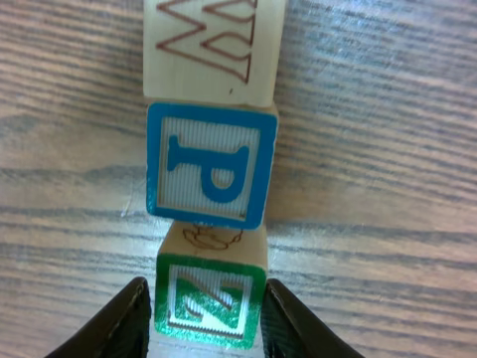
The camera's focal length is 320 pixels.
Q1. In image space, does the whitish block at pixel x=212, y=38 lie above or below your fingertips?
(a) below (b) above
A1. (b)

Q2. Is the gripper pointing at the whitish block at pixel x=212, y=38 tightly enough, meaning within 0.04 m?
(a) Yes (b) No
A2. (b)

